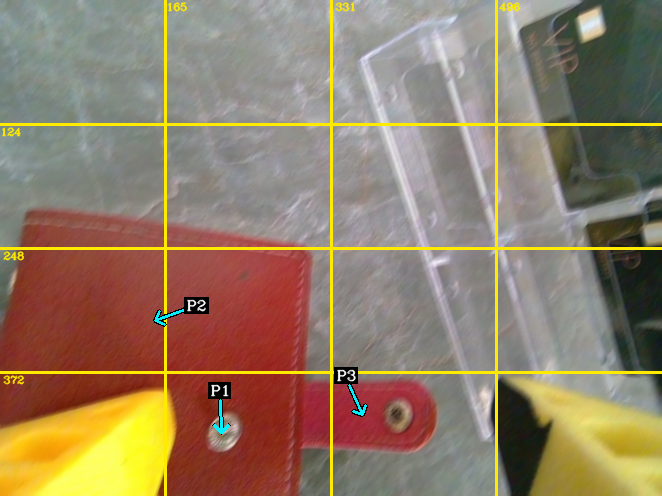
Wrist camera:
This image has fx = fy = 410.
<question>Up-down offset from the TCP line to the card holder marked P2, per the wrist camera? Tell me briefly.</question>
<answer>Estimate: 0.014 meters up.</answer>
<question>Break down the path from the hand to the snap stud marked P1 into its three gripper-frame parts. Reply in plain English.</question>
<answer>0.028 meters left, 0.015 meters down and 0.003 meters forward in the gripper frame.</answer>
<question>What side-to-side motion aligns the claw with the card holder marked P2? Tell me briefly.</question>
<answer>For the card holder marked P2: 0.042 meters left.</answer>
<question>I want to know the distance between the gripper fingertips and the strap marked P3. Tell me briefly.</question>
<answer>0.028 meters, roughly.</answer>
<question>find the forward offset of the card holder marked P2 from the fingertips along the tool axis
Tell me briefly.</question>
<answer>About 0.010 meters.</answer>
